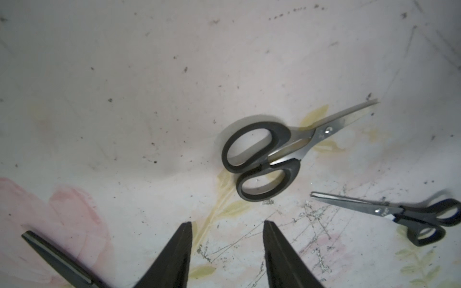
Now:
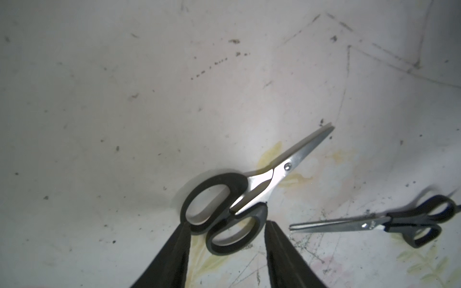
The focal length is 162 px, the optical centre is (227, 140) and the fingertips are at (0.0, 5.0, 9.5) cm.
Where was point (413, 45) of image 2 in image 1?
out of view
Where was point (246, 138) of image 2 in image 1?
[299, 92]
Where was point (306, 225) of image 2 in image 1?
[326, 196]
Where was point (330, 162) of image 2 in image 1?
[364, 138]
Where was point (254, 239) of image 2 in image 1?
[278, 195]
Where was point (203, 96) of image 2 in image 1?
[274, 39]
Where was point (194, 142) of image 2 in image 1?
[253, 83]
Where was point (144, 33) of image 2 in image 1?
out of view
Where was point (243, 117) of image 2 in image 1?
[303, 71]
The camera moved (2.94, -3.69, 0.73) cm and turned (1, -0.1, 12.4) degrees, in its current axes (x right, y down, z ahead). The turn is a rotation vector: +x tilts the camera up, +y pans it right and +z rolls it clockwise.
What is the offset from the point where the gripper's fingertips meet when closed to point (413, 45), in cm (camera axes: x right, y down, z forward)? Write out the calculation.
Same point in image 1: out of view, so can't triangulate
Depth ≈ 10.1 cm
Right of the camera ≈ 11.7 cm
Down from the camera ≈ -5.6 cm
From the fingertips = (right, down, depth) − fingertips = (11.7, -5.6, 10.1) − (0.0, 5.0, 9.5) = (11.7, -10.6, 0.6) cm
Between the fingers? no
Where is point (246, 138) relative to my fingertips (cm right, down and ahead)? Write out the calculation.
Same point in image 1: (299, 92)
Lens distortion: small
Without the rotation = (299, 92) rotated by (-1, 0.1, -12.4) degrees = (287, 81)
Disparity in y = 81 − 138 = -57 px
Pixels from centre = 81 − 140 = -59 px
Depth = (focal length × move down − pixels from centre × move ahead) / disparity = (162 × (-3.69) − (-59) × 0.73) / (-57) = (-597.78 − (-43.07)) / (-57) = -554.71 / (-57) = 9.7 cm
Right of the camera = (x − centre x) × depth / focal length = (246 − 227) × 9.7 / 162 = 1.1 cm
Down from the camera = (y − centre y) × depth / focal length = (138 − 140) × 9.7 / 162 = -0.1 cm
From the fingertips = (right, down, depth) − fingertips = (1.1, -0.1, 9.7) − (0.0, 5.0, 9.5) = (1.1, -5.1, 0.2) cm
Between the fingers? no
